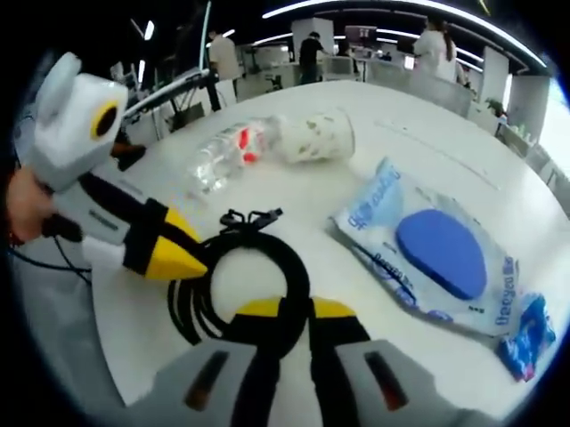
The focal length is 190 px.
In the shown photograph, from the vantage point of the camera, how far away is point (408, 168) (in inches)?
8.61

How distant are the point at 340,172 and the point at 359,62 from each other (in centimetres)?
298.1

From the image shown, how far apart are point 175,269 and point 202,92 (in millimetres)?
1996

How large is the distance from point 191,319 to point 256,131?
0.217 meters

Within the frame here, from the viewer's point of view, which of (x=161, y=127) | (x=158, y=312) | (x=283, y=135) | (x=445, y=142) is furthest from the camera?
(x=161, y=127)

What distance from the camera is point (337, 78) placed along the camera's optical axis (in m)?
2.169

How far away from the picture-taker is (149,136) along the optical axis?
115.4 cm

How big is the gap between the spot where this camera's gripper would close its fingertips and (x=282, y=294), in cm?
1.9

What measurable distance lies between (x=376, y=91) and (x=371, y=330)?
82.8 cm

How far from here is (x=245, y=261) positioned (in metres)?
0.150

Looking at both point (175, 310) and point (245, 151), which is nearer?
point (175, 310)

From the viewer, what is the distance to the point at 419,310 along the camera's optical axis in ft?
0.334

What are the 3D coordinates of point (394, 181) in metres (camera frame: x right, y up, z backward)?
(0.105, 0.036, -0.170)

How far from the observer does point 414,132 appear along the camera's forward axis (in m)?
0.301

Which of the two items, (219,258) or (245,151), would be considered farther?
(245,151)

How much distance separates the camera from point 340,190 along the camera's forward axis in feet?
0.644

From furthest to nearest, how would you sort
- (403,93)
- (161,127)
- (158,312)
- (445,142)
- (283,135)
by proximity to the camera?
(161,127) → (403,93) → (445,142) → (283,135) → (158,312)

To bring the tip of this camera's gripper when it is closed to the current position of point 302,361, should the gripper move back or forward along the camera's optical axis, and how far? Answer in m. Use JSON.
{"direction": "back", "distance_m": 0.033}

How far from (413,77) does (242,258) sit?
1341 mm

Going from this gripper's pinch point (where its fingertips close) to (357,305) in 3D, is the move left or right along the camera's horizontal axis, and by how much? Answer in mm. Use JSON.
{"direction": "right", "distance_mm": 35}

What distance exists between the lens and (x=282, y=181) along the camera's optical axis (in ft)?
0.703

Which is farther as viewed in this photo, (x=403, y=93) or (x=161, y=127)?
(x=161, y=127)

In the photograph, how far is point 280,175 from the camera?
223mm

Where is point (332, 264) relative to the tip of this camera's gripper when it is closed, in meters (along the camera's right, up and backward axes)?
(0.020, 0.017, -0.014)

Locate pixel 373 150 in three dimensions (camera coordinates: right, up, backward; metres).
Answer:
(0.121, 0.098, -0.251)

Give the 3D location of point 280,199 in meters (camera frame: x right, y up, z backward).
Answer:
(-0.012, 0.017, -0.195)

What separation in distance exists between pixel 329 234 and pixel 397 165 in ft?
0.513
